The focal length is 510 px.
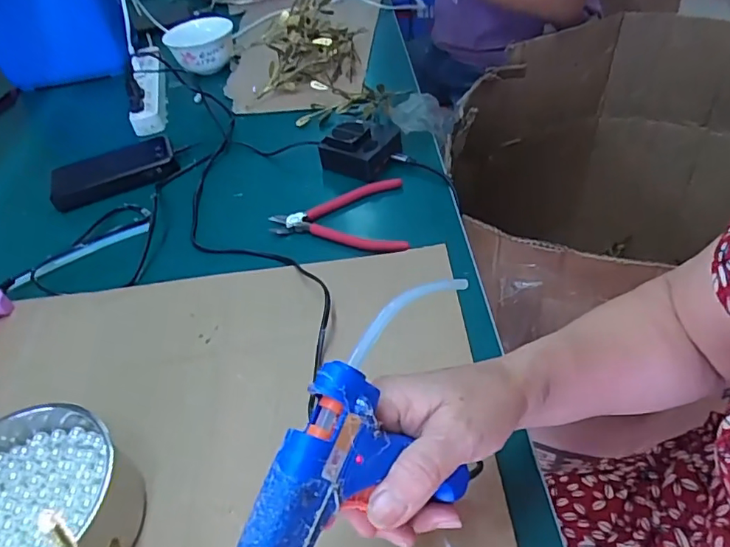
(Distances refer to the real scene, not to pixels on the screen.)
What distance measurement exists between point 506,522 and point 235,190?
1.597 feet

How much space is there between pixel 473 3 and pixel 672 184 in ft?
1.806

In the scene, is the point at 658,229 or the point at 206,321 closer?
the point at 206,321

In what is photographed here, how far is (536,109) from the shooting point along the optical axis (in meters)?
0.960

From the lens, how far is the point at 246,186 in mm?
654

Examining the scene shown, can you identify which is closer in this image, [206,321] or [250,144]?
[206,321]

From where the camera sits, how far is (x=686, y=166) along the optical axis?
1031mm

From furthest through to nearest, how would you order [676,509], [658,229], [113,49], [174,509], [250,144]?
[658,229]
[113,49]
[250,144]
[676,509]
[174,509]

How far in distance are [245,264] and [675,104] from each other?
97.0cm

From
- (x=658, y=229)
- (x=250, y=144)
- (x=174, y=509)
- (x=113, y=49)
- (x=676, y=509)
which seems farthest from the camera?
(x=658, y=229)

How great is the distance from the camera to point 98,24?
971mm

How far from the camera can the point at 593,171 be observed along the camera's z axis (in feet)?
3.588

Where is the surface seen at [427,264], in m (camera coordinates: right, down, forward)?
(0.061, -0.009, 0.500)

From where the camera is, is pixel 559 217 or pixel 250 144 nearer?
pixel 250 144

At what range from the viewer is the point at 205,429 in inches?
15.77

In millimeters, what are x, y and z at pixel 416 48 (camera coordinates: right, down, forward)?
(118, -520, 1176)

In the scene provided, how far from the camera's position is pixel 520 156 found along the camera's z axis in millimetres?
1034

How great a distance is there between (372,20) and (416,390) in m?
1.050

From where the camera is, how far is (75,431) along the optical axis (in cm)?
37.2

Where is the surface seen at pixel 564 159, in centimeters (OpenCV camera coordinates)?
(41.7, -23.8, 106.7)

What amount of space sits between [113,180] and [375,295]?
420mm

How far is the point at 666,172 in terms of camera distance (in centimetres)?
104.9
